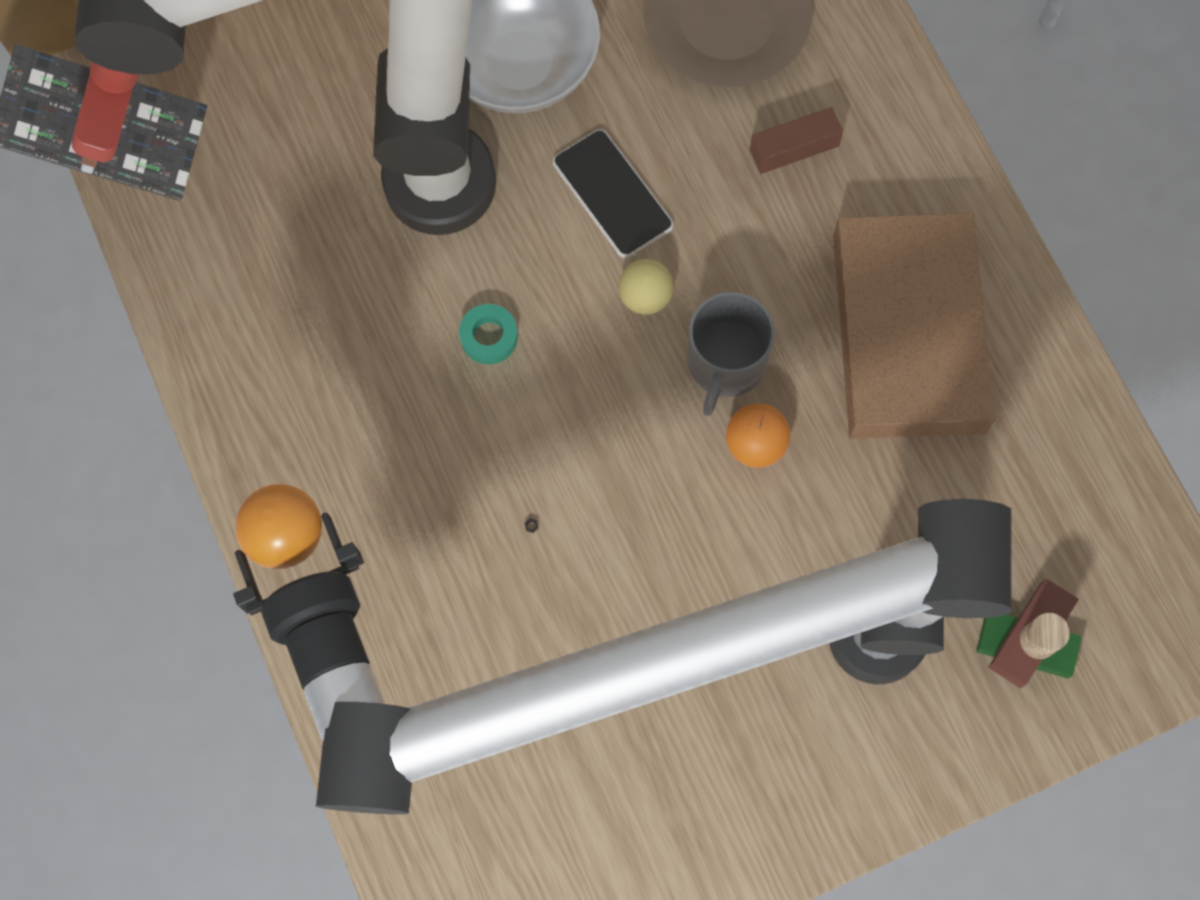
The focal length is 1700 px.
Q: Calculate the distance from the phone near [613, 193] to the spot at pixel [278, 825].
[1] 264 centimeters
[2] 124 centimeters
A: 2
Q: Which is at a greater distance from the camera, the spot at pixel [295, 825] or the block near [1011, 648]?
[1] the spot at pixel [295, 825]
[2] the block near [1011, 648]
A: 1
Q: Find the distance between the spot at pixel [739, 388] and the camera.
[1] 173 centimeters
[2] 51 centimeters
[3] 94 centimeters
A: 1
